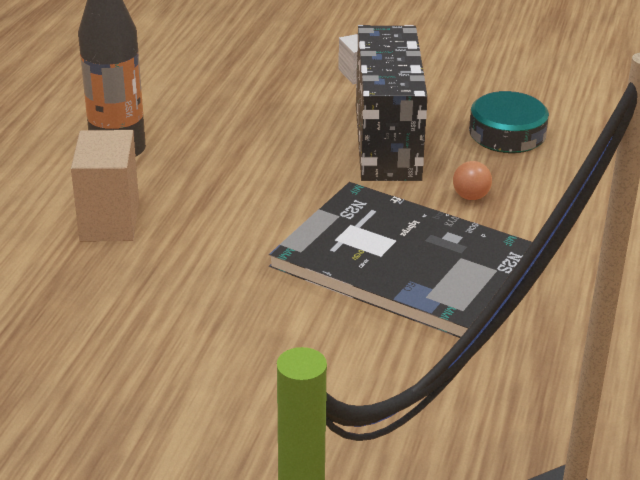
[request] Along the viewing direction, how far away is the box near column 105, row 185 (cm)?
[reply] 122
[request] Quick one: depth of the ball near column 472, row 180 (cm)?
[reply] 130
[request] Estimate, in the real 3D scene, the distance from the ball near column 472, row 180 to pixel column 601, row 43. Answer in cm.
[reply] 43
